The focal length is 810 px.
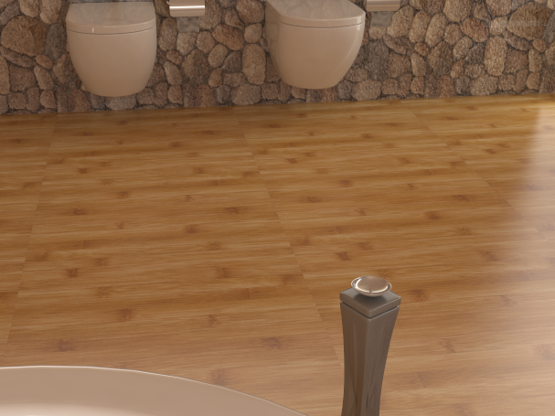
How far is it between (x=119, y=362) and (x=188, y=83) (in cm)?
209

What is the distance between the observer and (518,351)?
2.09 meters

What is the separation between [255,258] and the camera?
251 centimetres

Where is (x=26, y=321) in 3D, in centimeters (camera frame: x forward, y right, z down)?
(215, -68, 31)

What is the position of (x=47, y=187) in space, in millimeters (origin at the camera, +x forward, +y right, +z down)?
(2985, -860, -75)

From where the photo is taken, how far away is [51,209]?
2808 millimetres

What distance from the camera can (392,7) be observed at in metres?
3.71

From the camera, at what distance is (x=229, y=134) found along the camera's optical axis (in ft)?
11.7

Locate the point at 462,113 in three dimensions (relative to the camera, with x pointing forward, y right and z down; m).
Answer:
(3.89, 0.87, -0.44)

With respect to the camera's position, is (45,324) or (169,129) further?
(169,129)

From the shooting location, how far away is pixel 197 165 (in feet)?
10.6

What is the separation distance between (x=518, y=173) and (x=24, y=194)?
1884mm

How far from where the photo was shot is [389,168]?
3228 millimetres

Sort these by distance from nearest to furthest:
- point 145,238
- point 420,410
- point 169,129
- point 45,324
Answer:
point 420,410 → point 45,324 → point 145,238 → point 169,129

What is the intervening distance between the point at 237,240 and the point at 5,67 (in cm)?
169

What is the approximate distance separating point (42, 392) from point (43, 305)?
1516 mm

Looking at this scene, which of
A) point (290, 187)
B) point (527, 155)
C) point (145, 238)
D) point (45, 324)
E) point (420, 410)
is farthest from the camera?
point (527, 155)

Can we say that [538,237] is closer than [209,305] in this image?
No

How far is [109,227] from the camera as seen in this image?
269cm

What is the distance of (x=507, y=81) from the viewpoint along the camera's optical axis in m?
4.13

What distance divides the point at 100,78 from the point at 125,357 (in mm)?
1645

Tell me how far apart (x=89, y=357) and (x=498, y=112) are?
258cm

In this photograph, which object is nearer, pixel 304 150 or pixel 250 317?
pixel 250 317
